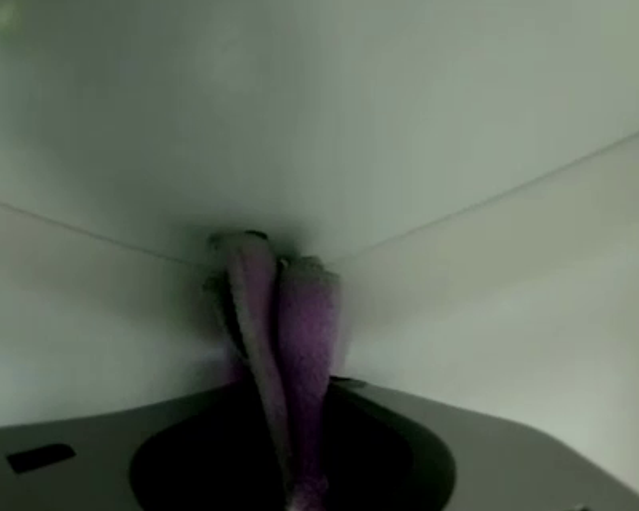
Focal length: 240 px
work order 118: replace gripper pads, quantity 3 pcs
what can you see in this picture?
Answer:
there's a fuzzy purple thing, pale smooth surfaces around it, and a grey piece with dark areas at the bottom.
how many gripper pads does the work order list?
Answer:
3 pcs
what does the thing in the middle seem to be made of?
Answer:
some sort of fuzzy fabric
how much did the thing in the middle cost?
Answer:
i can't tell its price from a photo.
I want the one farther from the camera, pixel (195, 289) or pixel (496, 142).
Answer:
I think pixel (195, 289).
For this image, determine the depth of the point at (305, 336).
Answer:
3 inches from the camera.
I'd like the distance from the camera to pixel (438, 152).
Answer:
Estimated at 3 inches.
